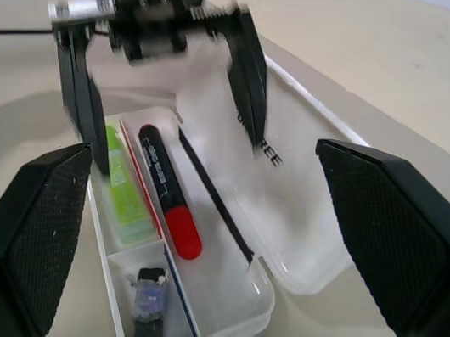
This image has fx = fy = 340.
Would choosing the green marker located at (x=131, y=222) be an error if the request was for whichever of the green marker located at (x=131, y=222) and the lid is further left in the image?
No.
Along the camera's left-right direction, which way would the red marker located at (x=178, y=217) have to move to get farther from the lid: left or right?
Left.
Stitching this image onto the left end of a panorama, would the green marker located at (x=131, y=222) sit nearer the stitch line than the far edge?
No.
